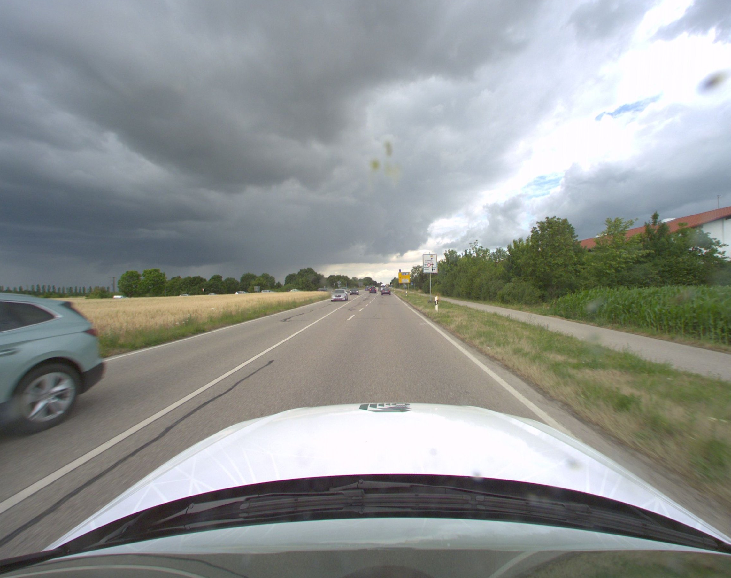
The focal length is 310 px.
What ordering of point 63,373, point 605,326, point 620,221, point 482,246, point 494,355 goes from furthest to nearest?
point 482,246
point 620,221
point 605,326
point 494,355
point 63,373

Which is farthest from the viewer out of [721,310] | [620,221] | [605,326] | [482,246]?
[482,246]

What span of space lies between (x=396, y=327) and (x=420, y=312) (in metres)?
7.91

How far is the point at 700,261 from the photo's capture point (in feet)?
73.0

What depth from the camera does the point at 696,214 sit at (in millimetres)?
36497

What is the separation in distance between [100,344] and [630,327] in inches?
538

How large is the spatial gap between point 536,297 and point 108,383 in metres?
23.6

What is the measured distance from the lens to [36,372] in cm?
363

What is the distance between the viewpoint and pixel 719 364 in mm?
5709

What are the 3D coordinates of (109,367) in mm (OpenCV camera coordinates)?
(-3630, 1105, 4622)

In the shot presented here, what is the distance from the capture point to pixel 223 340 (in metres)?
10.1

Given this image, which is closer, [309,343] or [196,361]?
[196,361]

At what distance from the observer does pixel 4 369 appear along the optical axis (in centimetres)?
334

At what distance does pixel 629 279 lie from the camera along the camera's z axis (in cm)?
2136

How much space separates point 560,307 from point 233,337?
15444 mm

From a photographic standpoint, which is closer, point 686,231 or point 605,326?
point 605,326

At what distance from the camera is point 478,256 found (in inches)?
1487

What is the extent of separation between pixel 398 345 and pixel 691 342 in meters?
7.77

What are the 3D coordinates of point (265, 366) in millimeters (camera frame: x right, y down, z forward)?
(-1974, 1527, 6332)

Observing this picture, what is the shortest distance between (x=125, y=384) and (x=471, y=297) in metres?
34.9

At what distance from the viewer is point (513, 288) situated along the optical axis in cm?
2391

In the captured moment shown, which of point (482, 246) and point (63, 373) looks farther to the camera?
point (482, 246)

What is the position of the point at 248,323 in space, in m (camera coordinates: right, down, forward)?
(-5.78, 1.66, 15.77)
